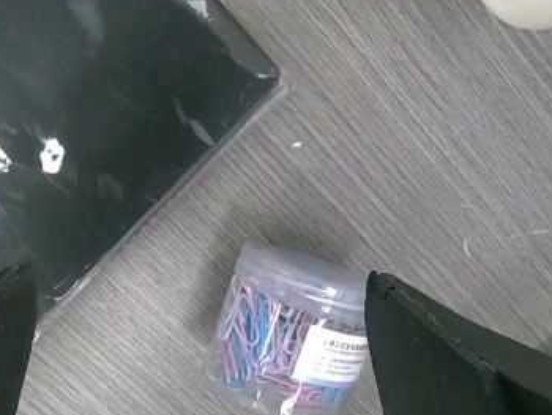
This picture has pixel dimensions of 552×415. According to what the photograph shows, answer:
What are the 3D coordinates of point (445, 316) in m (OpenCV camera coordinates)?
(0.031, 0.020, 0.116)

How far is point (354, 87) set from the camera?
26.6 cm

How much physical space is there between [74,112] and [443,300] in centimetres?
18.5

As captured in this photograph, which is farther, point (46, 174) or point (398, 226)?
point (398, 226)

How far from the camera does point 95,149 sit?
9.20 inches

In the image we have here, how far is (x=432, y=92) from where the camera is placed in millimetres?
277

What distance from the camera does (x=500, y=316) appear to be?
0.30m

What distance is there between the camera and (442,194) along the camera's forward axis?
28.6cm

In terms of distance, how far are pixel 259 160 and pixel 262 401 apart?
0.10 metres

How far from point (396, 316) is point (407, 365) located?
0.44 inches

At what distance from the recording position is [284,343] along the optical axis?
218mm

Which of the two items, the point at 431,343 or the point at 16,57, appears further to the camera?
the point at 16,57

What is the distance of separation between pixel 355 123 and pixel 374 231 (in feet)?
0.16

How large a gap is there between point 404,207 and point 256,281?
0.296ft

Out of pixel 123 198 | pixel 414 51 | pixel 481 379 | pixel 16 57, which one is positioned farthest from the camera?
pixel 414 51

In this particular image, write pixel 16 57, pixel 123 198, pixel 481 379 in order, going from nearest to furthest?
1. pixel 481 379
2. pixel 16 57
3. pixel 123 198

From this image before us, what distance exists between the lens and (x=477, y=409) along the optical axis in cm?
9.1

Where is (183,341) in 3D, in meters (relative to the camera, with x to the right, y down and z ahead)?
(-0.040, 0.057, 0.262)

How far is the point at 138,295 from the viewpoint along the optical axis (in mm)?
253

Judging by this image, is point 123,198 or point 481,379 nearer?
point 481,379

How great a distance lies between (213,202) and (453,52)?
12.3 cm

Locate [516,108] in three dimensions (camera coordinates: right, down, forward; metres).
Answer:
(0.108, -0.045, 0.290)

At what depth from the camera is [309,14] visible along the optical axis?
0.26m
